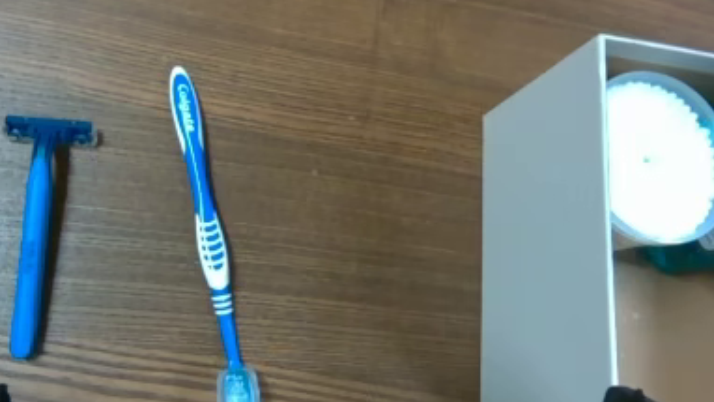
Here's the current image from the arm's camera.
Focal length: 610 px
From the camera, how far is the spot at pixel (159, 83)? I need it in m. Close to 0.309 m.
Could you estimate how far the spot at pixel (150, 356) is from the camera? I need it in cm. I'd say 28.0 cm.
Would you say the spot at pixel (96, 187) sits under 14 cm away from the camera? no
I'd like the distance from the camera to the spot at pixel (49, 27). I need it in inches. Maybe 11.8 in.
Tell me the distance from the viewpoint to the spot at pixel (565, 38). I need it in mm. It's about 386 mm away.
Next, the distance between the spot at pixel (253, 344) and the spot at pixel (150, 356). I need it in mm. It's about 49 mm.
